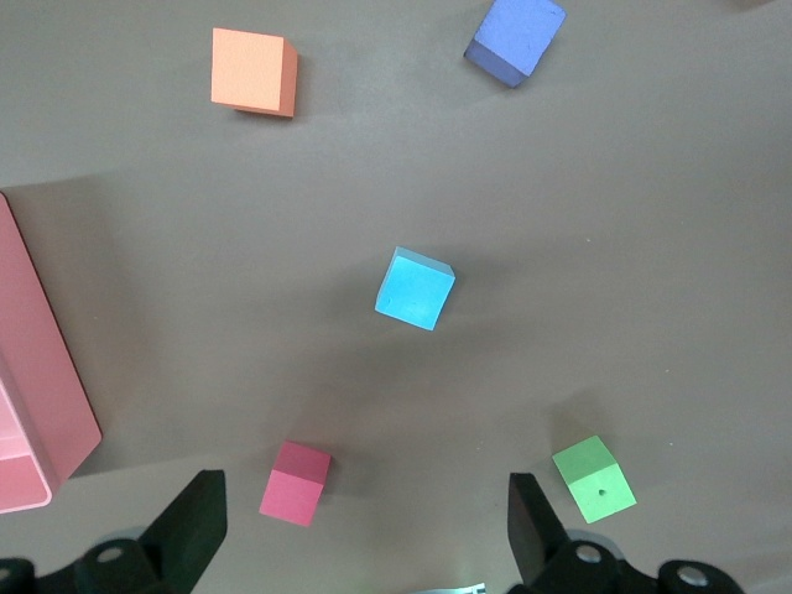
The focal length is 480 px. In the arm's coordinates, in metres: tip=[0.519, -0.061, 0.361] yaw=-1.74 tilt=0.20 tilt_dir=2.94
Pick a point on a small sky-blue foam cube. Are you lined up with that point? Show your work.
Small sky-blue foam cube: pixel (416, 285)
Going straight down, the gripper lands at: (390, 275)
Error right in the picture ≈ 0.025 m
Error up in the picture ≈ -0.010 m
Picture right, in the arm's axes = (cos(yaw), sin(yaw)) = (cos(-1.74), sin(-1.74)) = (-0.168, -0.986)
Picture up, in the arm's axes = (-sin(yaw), cos(yaw)) = (0.986, -0.168)
Move = error right * picture right + error up * picture up = 0.025 * (-0.168, -0.986) + (-0.010) * (0.986, -0.168) = (-0.014, -0.023) m
Goal = tip + move = (0.519, -0.061) + (-0.014, -0.023) = (0.505, -0.084) m
Distance to move = sqrt((-0.014)^2 + (-0.023)^2) = 0.027 m
Lined up (within 0.02 m)? 0.027 >= 0.02, so no
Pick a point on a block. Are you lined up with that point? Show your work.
Block: pixel (254, 64)
Going straight down, the gripper lands at: (390, 275)
Error right in the picture ≈ -0.113 m
Error up in the picture ≈ 0.188 m
Picture right, in the arm's axes = (cos(yaw), sin(yaw)) = (cos(-1.74), sin(-1.74)) = (-0.168, -0.986)
Picture up, in the arm's axes = (-sin(yaw), cos(yaw)) = (0.986, -0.168)
Move = error right * picture right + error up * picture up = -0.113 * (-0.168, -0.986) + 0.188 * (0.986, -0.168) = (0.204, 0.080) m
Goal = tip + move = (0.519, -0.061) + (0.204, 0.080) = (0.723, 0.019) m
Distance to move = sqrt(0.204^2 + 0.080^2) = 0.219 m
Lined up (within 0.02 m)? 0.219 >= 0.02, so no
